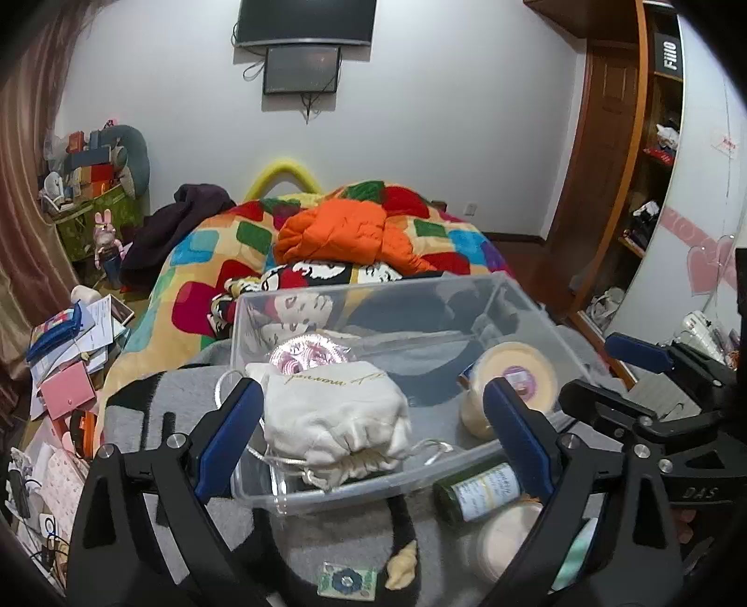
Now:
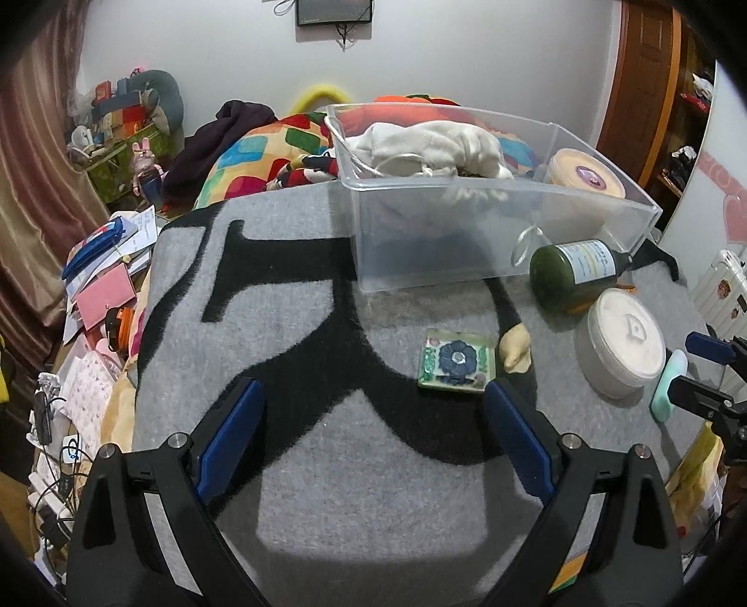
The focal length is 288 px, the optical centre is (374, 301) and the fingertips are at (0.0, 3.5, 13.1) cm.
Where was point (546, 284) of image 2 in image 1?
[443, 508]
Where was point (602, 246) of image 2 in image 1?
[509, 473]
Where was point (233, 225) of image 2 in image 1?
[166, 418]
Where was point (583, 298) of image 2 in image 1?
[476, 523]
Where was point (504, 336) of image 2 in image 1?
[390, 561]
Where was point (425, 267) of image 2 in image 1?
[329, 498]
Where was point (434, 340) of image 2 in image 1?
[329, 567]
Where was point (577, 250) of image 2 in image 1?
[475, 489]
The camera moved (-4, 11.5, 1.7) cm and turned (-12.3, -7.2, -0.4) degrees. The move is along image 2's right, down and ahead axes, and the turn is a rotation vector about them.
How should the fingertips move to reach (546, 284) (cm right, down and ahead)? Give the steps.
Match in image 1: (443, 508)
Lens distortion: too large to triangulate
Depth: about 15.5 cm
Right of the camera: about 10.7 cm
Down from the camera: about -1.1 cm
Offset = (right, down, depth) - fingertips = (10.7, -1.1, 15.5) - (0.0, 3.5, 13.1) = (10.7, -4.6, 2.4) cm
Between the fingers? no
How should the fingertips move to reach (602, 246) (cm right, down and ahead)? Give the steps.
Match in image 1: (509, 473)
Lens distortion: too large to triangulate
Depth: about 13.9 cm
Right of the camera: about 14.8 cm
Down from the camera: about -3.6 cm
Offset = (right, down, depth) - fingertips = (14.8, -3.6, 13.9) - (0.0, 3.5, 13.1) = (14.8, -7.1, 0.8) cm
Between the fingers? no
